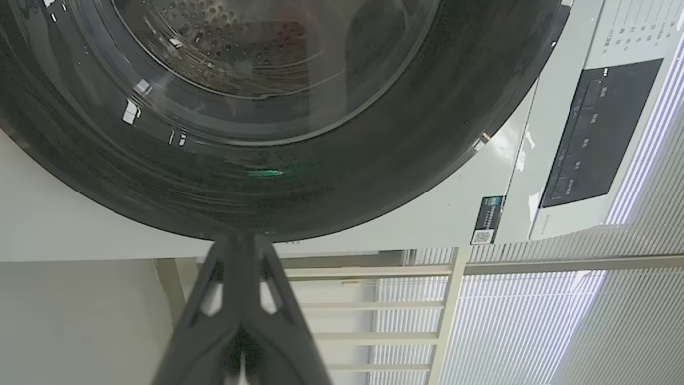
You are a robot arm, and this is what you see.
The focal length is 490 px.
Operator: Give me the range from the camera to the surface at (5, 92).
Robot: 35.4 cm
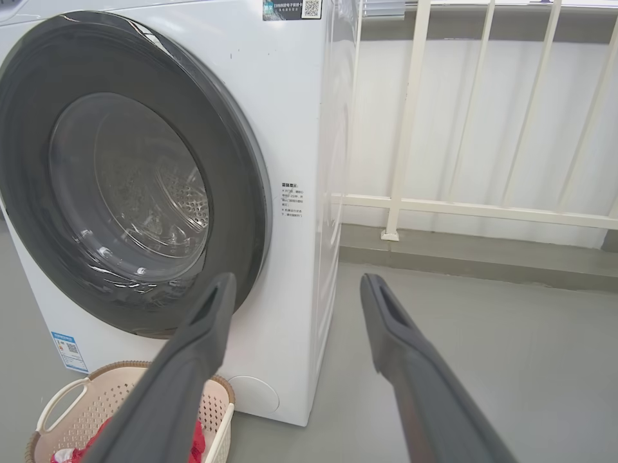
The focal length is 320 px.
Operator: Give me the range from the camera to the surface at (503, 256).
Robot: 121.6 cm
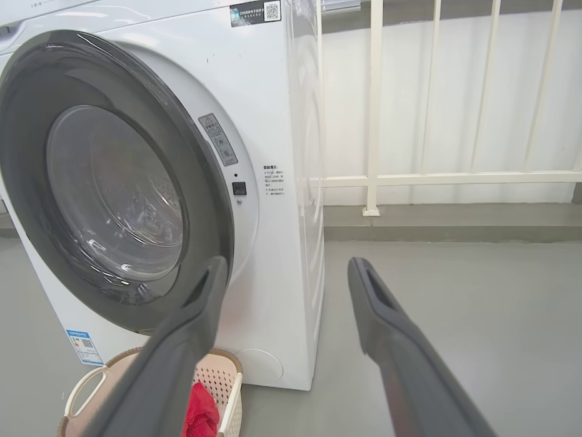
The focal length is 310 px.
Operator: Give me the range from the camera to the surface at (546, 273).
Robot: 96.4 cm
